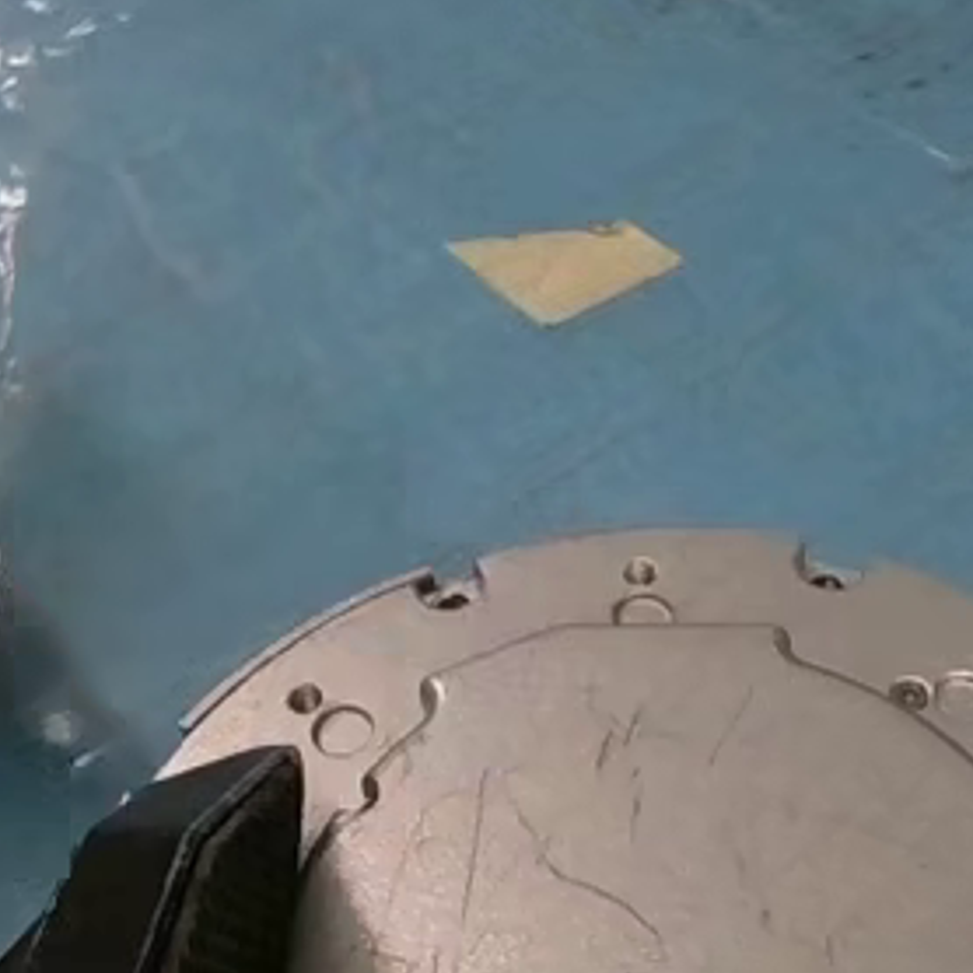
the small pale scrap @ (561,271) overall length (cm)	3
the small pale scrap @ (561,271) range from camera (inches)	8
